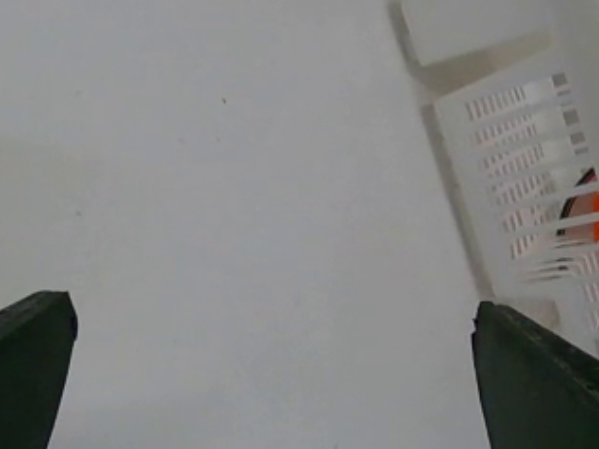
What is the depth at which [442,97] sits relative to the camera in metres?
0.532

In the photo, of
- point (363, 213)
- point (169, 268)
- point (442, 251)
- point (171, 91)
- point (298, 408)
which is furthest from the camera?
point (442, 251)

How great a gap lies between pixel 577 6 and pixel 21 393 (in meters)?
0.418

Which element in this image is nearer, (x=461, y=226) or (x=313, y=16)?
(x=313, y=16)

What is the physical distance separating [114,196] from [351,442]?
181mm

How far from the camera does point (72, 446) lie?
24.8 centimetres

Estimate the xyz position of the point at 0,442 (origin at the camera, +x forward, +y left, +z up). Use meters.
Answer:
(0.116, 0.047, -0.034)

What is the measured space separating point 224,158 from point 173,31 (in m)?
0.062

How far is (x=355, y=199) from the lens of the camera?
1.437 ft

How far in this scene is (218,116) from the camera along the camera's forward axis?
352 millimetres

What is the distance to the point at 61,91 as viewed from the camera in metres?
0.278

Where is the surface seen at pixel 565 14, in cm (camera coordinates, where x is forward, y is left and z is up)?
(45.3, -16.2, 12.8)

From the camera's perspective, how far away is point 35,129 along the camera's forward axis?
26.5 cm

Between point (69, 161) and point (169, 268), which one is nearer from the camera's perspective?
point (69, 161)

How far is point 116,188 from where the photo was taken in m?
0.290

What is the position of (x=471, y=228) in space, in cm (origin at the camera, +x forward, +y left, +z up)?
(56.9, -13.1, -0.3)

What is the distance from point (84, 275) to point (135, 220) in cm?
3.5

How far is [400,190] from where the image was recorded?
490 mm

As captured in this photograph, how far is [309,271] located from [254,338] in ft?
0.197

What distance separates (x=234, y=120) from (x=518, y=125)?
239mm

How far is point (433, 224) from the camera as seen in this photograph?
51.5 centimetres

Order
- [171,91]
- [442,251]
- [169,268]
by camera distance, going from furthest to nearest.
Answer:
[442,251] → [171,91] → [169,268]

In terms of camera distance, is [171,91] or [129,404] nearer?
[129,404]
